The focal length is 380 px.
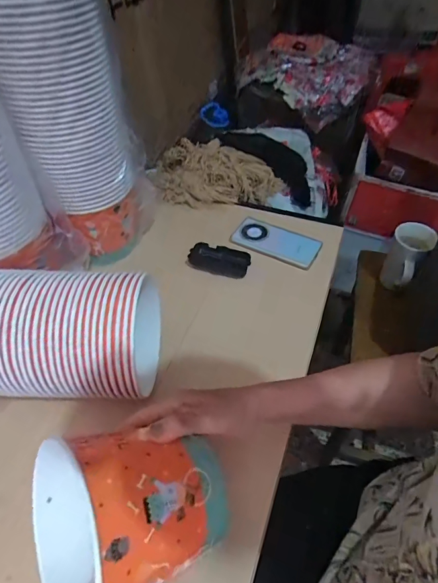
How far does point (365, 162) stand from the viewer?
1.275 metres

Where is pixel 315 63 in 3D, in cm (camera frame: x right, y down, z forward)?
(30.9, -73.0, 120.7)

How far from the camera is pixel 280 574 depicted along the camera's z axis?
0.474 metres

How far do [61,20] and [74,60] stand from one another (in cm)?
3.9

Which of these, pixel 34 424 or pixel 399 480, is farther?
pixel 34 424

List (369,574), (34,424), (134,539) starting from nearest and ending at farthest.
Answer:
(134,539), (369,574), (34,424)

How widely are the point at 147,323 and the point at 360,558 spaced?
0.374 metres

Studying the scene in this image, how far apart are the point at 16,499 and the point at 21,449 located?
0.210ft

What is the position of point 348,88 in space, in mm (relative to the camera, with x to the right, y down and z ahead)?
(432, -677, 1261)

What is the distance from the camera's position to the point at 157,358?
554 millimetres

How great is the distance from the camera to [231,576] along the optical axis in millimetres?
407

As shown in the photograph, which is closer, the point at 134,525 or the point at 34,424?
the point at 134,525

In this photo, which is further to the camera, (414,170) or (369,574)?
(414,170)

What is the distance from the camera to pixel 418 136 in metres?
1.007

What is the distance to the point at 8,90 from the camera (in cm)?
44.7

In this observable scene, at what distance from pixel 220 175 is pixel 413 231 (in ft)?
1.397

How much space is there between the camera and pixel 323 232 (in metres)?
0.765

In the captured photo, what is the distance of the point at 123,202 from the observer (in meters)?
0.624

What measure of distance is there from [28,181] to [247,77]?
0.960 meters

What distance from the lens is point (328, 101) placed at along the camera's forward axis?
123.2 cm

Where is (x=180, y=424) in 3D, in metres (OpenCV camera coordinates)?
(-0.038, 0.130, 0.369)

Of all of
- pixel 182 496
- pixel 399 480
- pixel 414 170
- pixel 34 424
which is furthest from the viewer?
pixel 414 170

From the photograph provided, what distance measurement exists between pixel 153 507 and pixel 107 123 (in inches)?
18.29
